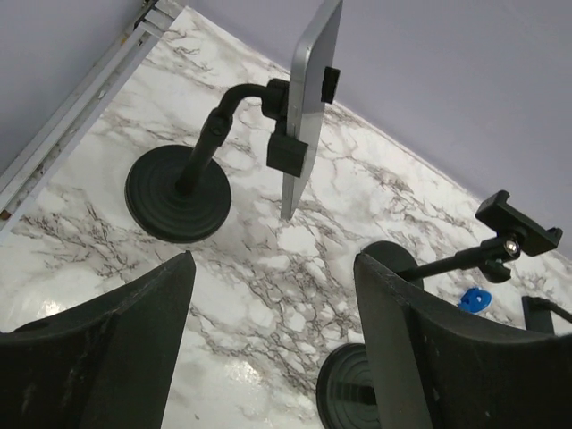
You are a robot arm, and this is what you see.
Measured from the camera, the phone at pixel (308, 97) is 194 millimeters away.
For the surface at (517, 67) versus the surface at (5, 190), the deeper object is the surface at (517, 67).
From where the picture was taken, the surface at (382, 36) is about 466 millimeters away.
